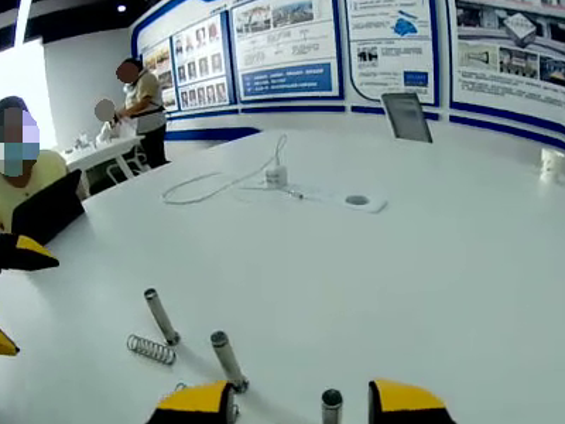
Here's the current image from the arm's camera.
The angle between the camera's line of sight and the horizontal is 24°.
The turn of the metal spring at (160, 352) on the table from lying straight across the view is 16°.
